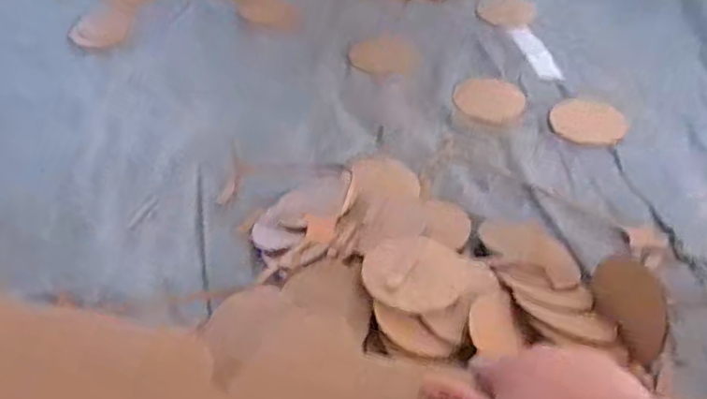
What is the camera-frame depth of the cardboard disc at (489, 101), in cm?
153.2
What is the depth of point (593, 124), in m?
1.414
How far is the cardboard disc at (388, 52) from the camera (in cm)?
168.2
